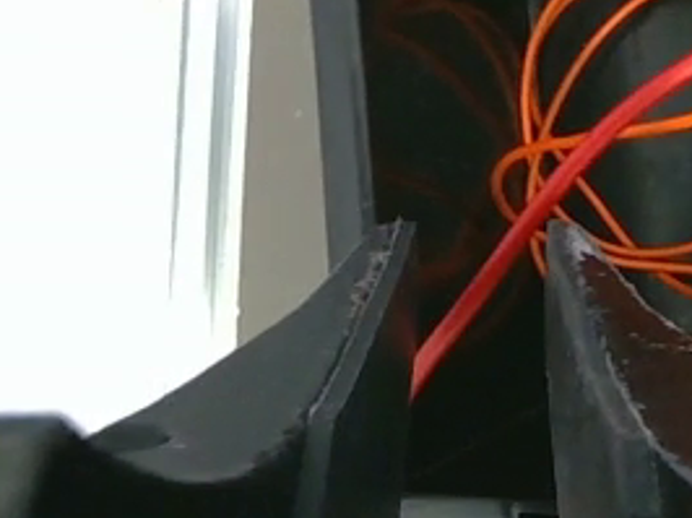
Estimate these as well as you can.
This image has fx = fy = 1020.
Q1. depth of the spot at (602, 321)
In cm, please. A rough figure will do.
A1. 10 cm.

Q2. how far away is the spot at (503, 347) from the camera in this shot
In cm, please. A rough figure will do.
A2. 20 cm.

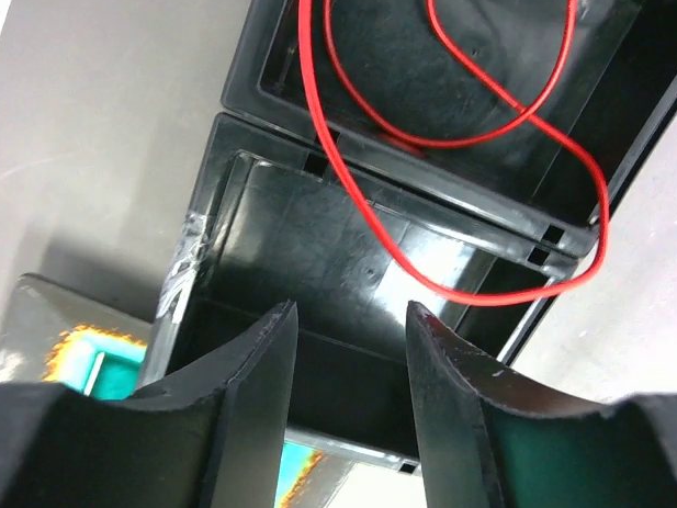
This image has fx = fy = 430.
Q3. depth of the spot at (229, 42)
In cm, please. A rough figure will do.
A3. 20 cm.

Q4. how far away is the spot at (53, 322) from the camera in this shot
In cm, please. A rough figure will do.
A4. 22 cm.

